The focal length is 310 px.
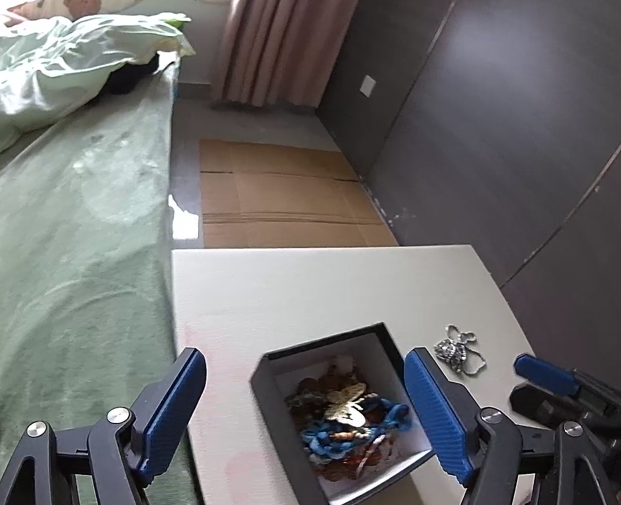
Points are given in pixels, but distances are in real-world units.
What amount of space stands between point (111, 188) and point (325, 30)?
141.4 centimetres

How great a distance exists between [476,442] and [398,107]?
1.227 m

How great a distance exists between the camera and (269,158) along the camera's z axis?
1.265 m

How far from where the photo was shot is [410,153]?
41.35 inches

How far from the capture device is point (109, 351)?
0.668ft

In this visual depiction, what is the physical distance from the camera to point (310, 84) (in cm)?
150.9

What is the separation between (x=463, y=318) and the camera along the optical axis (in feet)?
1.160

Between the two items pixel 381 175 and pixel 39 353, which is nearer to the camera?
pixel 39 353

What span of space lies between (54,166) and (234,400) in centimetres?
37.9

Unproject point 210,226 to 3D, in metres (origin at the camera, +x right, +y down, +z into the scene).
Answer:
(-0.305, -0.081, 0.922)

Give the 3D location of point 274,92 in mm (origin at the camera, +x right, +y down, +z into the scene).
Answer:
(-180, -817, 1454)

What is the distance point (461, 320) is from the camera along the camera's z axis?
1.152 ft

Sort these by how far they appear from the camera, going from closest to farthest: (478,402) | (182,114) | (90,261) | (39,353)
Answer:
(39,353) < (90,261) < (478,402) < (182,114)

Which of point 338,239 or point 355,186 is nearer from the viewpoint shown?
point 338,239

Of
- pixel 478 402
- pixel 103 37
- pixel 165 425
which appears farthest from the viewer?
pixel 103 37

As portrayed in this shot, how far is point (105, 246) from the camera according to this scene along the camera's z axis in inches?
10.36

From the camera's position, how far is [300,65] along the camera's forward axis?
139.4 centimetres

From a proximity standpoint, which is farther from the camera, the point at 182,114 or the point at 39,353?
the point at 182,114

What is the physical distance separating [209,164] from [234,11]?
738 mm

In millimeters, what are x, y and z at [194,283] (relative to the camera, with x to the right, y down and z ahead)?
(-106, 27, 272)

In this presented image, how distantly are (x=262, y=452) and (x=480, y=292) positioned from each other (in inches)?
13.91

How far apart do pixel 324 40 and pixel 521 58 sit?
1.019m

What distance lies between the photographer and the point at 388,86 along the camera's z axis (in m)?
1.119
